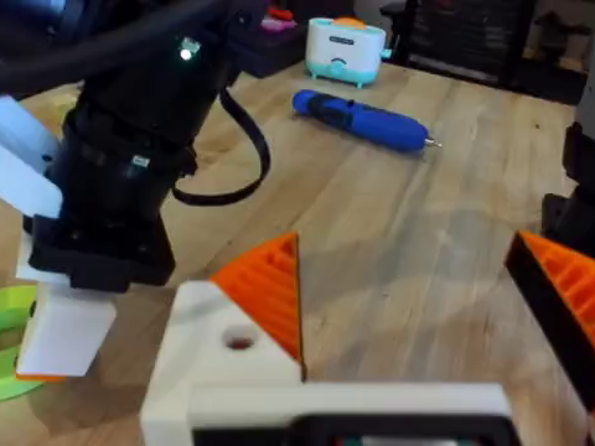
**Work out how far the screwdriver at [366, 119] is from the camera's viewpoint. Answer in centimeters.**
Somewhere near 61.6 centimeters.

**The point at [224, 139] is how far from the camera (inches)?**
The depth is 23.7 inches.

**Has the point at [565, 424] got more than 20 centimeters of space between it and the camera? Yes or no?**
yes

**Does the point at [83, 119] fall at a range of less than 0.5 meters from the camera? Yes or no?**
yes

